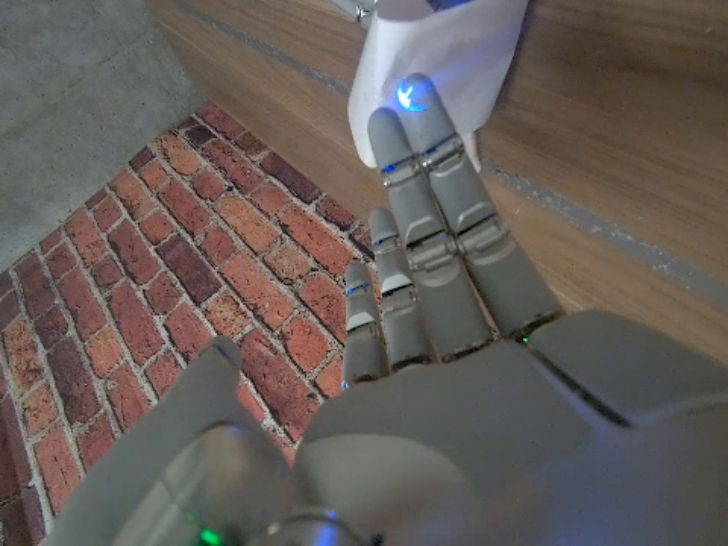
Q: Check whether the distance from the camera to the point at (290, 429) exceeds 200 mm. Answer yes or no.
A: yes
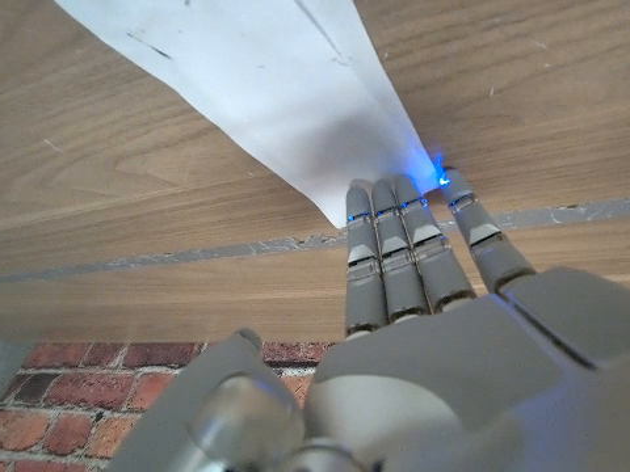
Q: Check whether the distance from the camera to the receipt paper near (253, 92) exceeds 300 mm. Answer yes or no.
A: no
